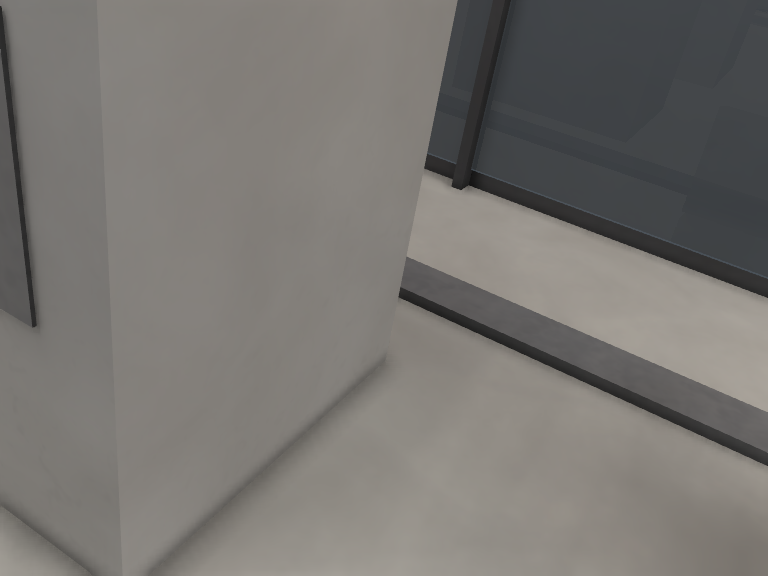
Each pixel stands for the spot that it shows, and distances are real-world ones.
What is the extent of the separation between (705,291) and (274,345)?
1211mm

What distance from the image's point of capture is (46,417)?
30.75 inches

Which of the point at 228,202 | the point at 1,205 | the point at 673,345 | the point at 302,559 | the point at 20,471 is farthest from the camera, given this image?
the point at 673,345

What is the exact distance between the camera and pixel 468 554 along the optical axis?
98.6 centimetres

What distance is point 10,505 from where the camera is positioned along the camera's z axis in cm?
92.0

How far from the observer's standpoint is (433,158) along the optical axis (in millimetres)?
2083

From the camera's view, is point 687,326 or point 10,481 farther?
point 687,326

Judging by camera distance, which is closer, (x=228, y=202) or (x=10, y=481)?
(x=228, y=202)

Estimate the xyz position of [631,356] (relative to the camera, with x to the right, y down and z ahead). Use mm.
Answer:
(474, 131, 1409)

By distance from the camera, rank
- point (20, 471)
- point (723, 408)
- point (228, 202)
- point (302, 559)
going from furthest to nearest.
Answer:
1. point (723, 408)
2. point (302, 559)
3. point (20, 471)
4. point (228, 202)

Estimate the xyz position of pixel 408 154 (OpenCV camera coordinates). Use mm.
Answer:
(35, -191, 1054)

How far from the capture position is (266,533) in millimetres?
963

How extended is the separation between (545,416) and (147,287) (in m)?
0.793

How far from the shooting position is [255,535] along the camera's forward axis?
0.958 m

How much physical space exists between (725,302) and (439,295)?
0.717 meters

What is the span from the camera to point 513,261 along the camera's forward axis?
1.716 meters

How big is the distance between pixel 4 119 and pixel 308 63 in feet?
0.959

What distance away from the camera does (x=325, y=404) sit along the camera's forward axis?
3.790ft

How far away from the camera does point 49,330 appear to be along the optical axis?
70.9 cm

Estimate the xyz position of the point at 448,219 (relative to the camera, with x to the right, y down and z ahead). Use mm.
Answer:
(162, -172, 1852)

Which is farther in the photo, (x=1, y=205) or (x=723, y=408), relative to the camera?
(x=723, y=408)

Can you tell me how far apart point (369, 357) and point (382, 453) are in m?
0.183

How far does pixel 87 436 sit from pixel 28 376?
9.1 cm
